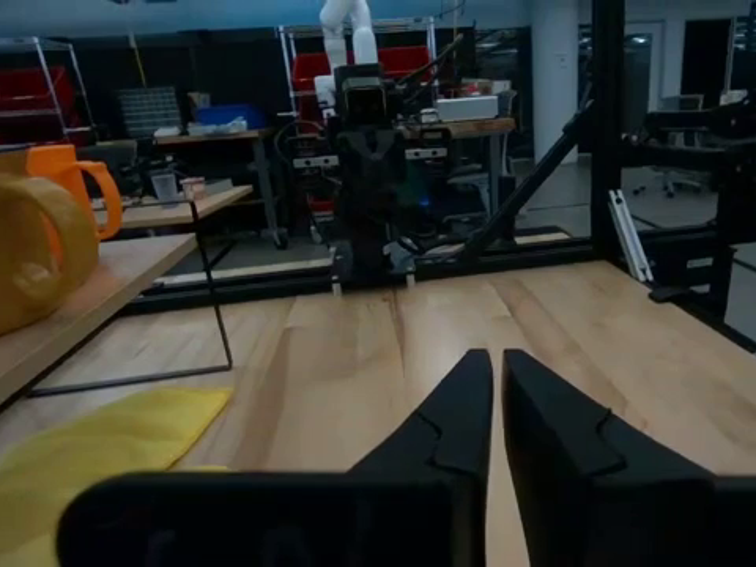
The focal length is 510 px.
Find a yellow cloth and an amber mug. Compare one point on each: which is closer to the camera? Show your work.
Yellow cloth: pixel (144, 430), depth ≈ 42.9 cm
Amber mug: pixel (10, 284), depth ≈ 27.5 cm
Compare the depths: 27.5 < 42.9
Closer: amber mug
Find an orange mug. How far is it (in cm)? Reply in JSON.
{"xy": [52, 164], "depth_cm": 37.7}
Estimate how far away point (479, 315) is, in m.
0.638
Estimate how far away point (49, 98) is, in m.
4.206
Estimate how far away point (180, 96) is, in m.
4.384
